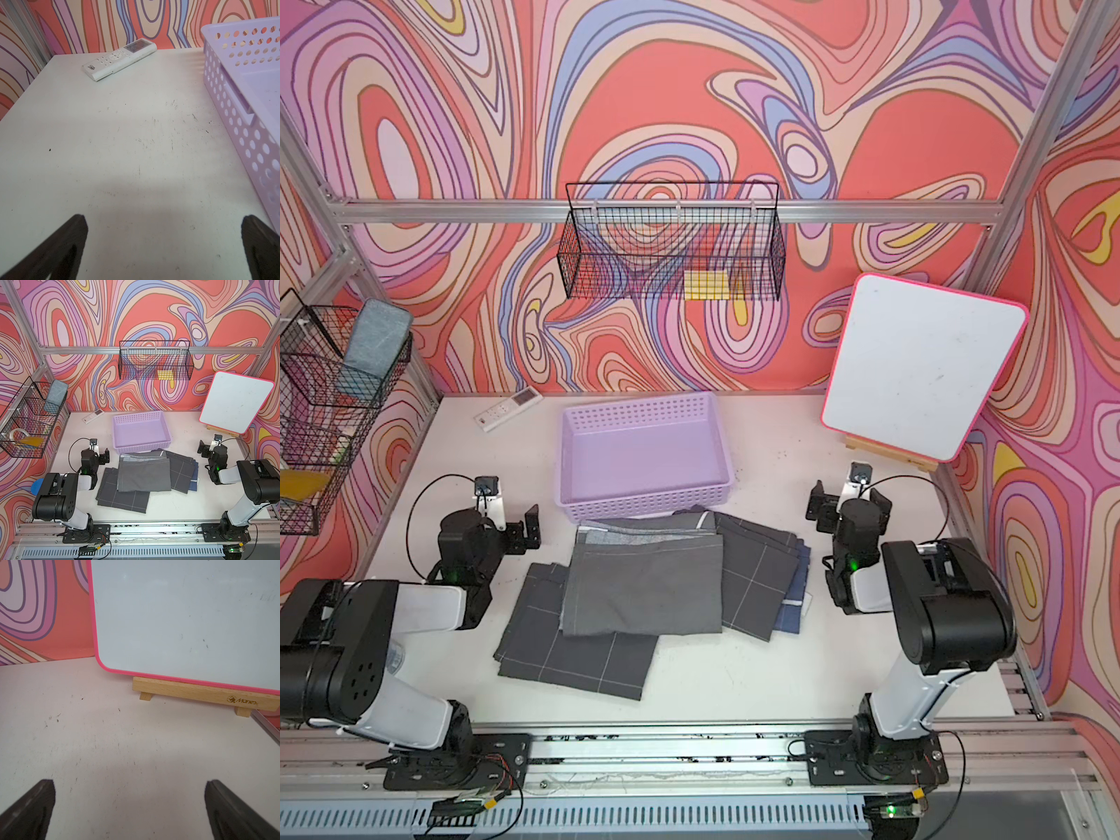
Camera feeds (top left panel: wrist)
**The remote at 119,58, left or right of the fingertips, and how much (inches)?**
left by 3.4 inches

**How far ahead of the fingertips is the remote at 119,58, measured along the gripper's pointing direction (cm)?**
about 29.9 centimeters

